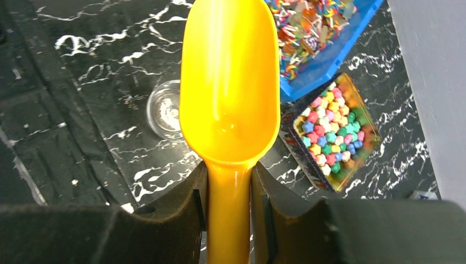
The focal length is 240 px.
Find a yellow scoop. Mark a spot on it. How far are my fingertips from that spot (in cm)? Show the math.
Where the fingertips would meet: pixel (230, 165), depth ≈ 14.9 cm
Yellow scoop: pixel (228, 93), depth ≈ 15.8 cm
Forward = object depth − fingertip depth = 15.8 − 14.9 = 0.9 cm
Right of the fingertips ≈ -0.1 cm
Down from the fingertips ≈ -4.6 cm
Straight-line distance = √(forward² + right² + down²) = √(0.9² + (-0.1)² + (-4.6)²) = 4.7 cm
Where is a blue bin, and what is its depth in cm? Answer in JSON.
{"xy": [317, 71], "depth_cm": 37.9}
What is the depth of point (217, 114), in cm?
15.6
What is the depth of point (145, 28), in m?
0.352
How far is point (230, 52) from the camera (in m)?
0.158
